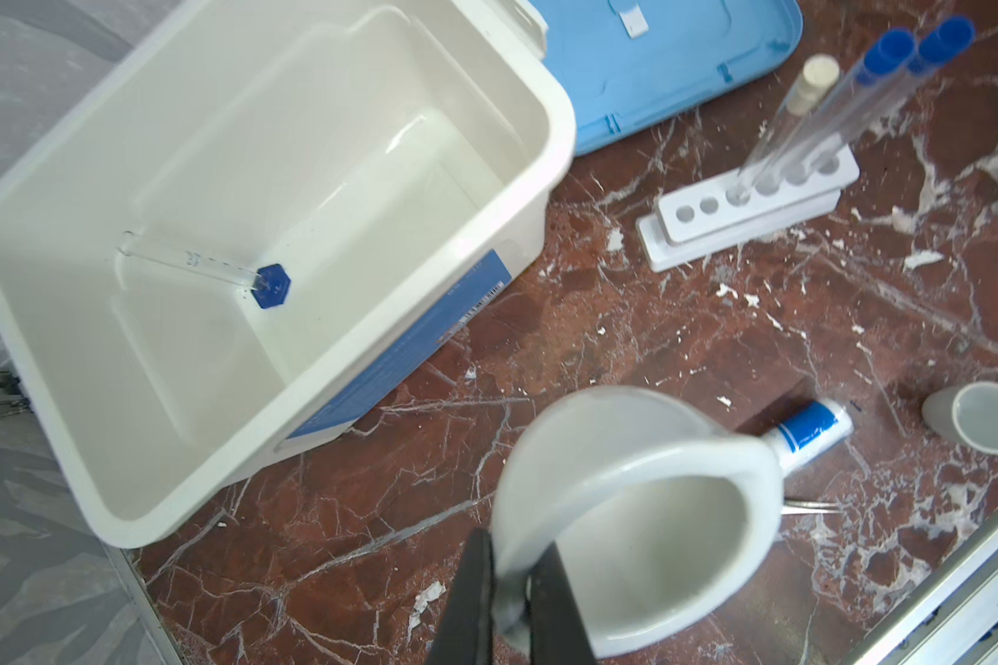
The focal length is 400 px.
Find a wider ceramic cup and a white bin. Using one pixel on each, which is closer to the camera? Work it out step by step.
Wider ceramic cup: at (650, 518), depth ≈ 11.5 cm
White bin: at (331, 127), depth ≈ 34.8 cm
Comparison: 11.5 < 34.8
Closer: wider ceramic cup
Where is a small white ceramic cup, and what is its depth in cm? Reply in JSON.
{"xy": [981, 415], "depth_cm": 28.4}
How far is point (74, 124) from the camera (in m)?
0.244
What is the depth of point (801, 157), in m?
0.261
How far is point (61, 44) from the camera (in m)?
0.328
